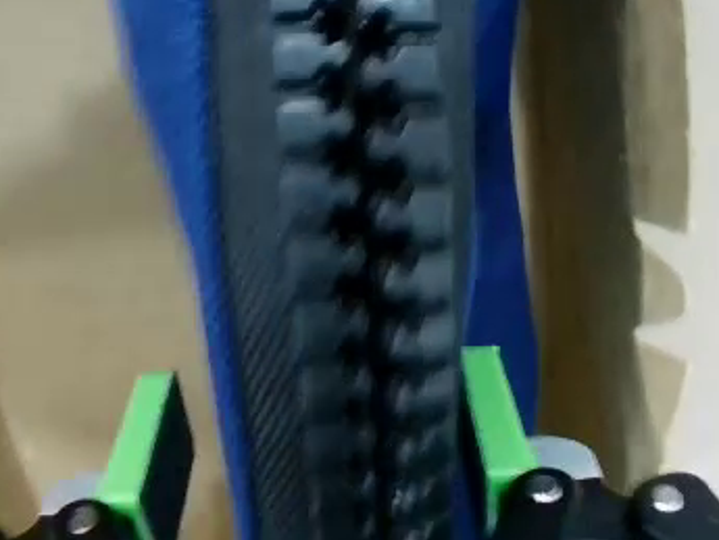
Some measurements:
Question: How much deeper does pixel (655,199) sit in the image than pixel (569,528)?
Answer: 5.0 cm

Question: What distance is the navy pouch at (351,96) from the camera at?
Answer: 8.3 cm

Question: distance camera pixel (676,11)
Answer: 12.9 cm

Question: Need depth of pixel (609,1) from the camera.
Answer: 14.5 cm

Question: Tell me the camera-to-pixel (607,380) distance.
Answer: 18.5 cm

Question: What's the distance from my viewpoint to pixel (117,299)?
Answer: 21.8 cm

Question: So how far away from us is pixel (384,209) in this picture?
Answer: 8.6 cm

